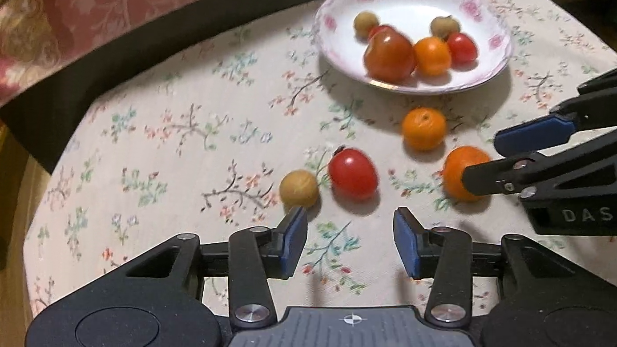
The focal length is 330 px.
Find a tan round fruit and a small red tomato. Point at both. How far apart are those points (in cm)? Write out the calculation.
Tan round fruit: pixel (297, 187), depth ≈ 20.5 cm
Small red tomato: pixel (352, 171), depth ≈ 20.7 cm
Difference in the image plane ≈ 3.5 cm
Depth difference = 20.7 − 20.5 = 0.2 cm
Total distance = √(difference in the image plane² + depth difference²) = √(3.5² + 0.2²) = 3.5 cm
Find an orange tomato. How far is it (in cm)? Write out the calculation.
Position in the image: (423, 125)
Edges: (402, 129), (446, 129)
Span in pixels = 446 − 402 = 44 px
Real span ≈ 3.2 cm
Distance = focal length × real span / span in pixels = 330 × 3.2 / 44 = 24.0 cm
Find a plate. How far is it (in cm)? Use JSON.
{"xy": [406, 2], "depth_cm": 34.3}
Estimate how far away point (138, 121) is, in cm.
26.9
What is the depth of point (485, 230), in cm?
20.2
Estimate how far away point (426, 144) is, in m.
0.231
